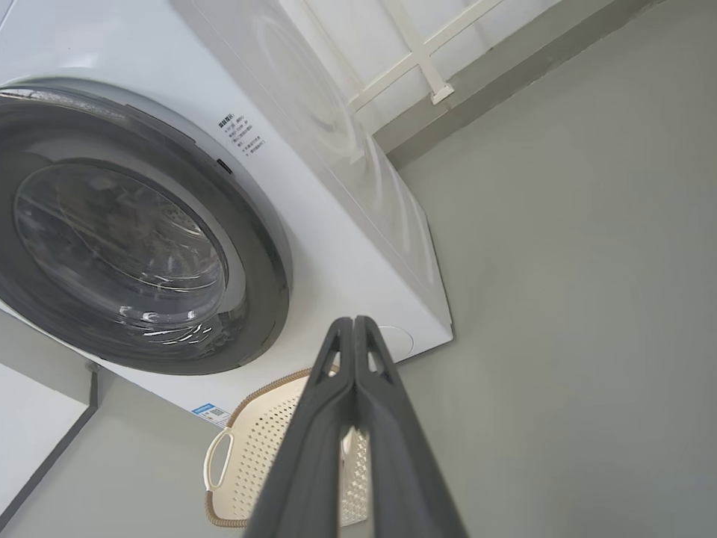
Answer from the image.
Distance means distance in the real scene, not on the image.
straight-line distance the point at column 30, row 54 to the point at column 365, row 23 - 91 centimeters
range to the point at column 158, row 251 - 53 centimeters
the point at column 470, row 514/the point at column 30, row 54 farther from lens - the point at column 470, row 514
